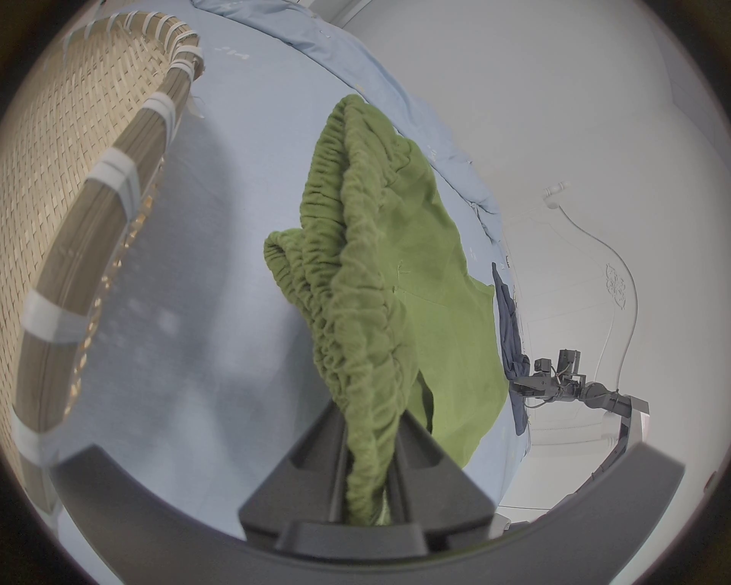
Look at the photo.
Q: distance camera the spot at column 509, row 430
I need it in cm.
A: 42.5
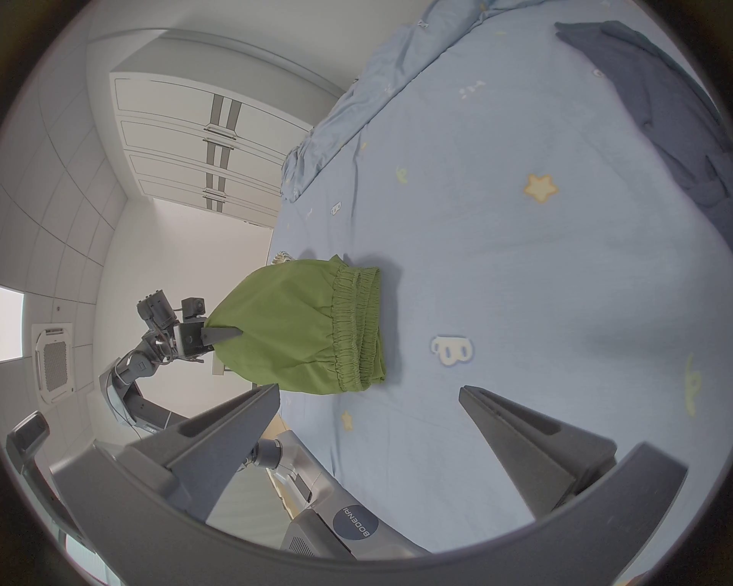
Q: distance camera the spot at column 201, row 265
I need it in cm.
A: 217.8
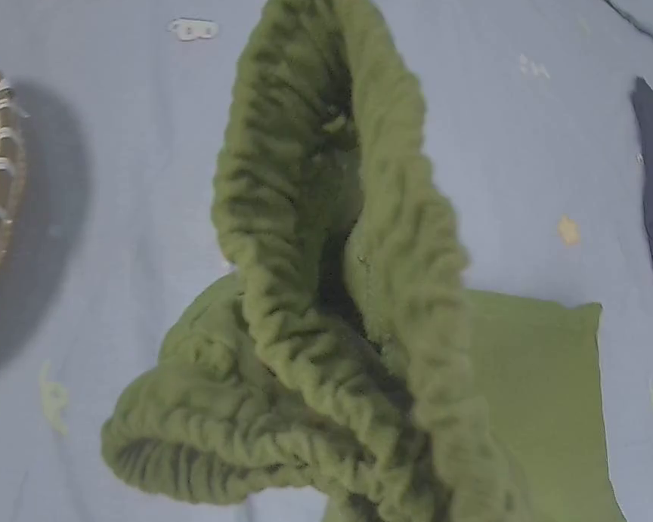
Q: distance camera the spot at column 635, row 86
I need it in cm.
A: 52.2
